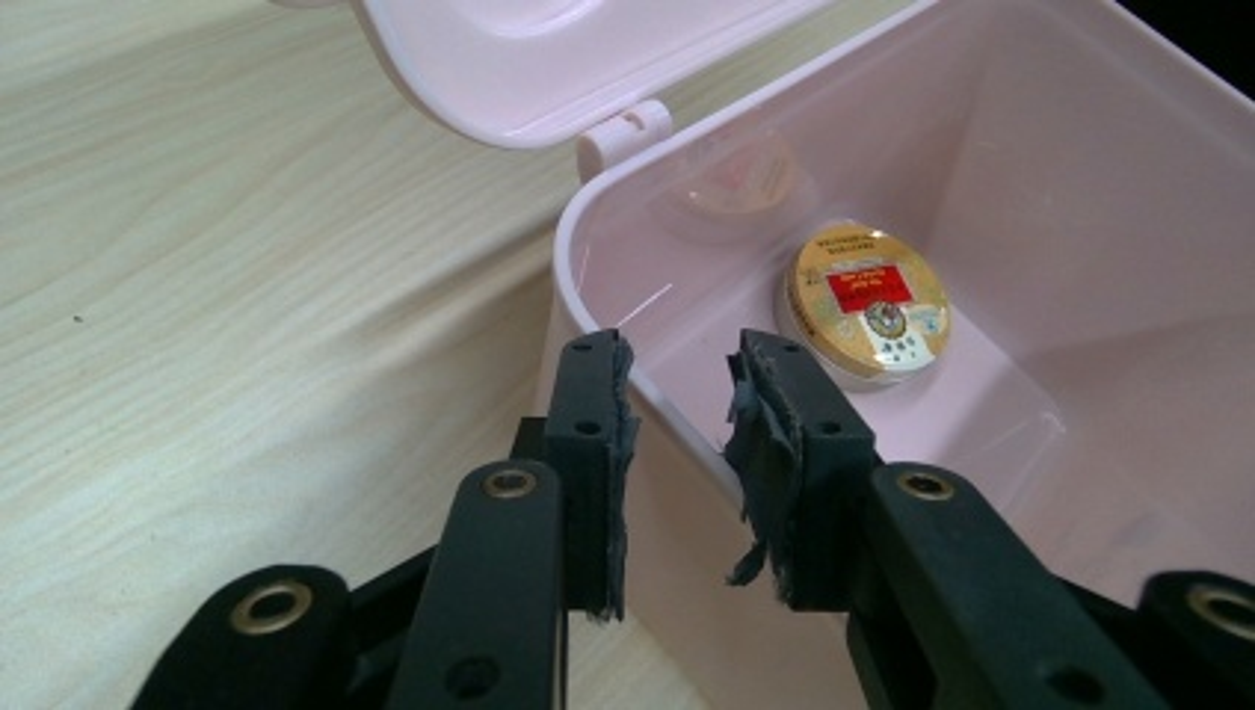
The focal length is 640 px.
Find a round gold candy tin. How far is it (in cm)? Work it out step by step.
Position in the image: (859, 303)
Edge pixels: (801, 249), (928, 363)
Size in pixels = √((928 − 801)² + (363 − 249)²) = 171 px
Real size ≈ 6.5 cm
Depth = focal length × real size ÷ size in pixels = 640 × 6.5 ÷ 171 = 24.3 cm
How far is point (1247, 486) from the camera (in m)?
0.232
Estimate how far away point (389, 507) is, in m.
0.208
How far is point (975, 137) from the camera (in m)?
0.244
